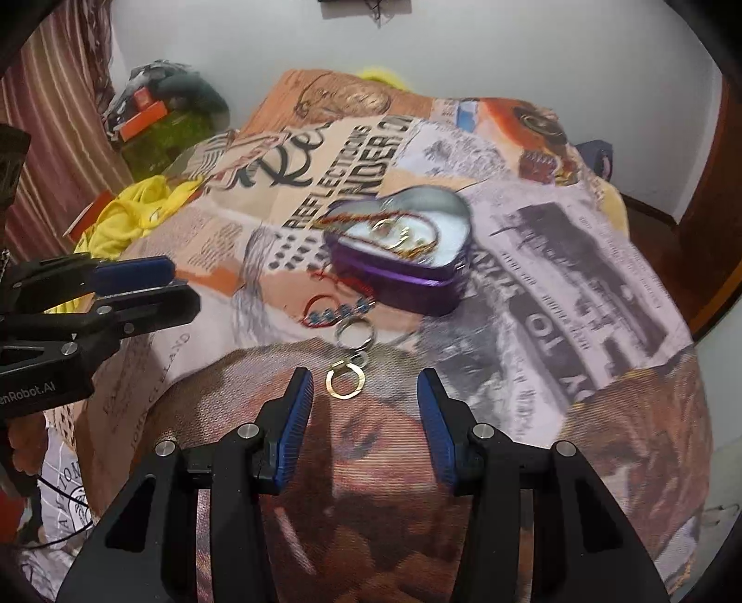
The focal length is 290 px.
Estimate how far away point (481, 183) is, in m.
0.249
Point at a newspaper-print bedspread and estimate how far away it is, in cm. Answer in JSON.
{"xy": [580, 288], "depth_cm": 15.5}
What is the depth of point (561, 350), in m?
0.127
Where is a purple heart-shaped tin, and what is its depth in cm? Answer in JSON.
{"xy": [399, 274], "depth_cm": 14.8}
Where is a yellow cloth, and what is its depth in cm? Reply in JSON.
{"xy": [135, 209], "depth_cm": 45.1}
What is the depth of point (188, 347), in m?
0.142
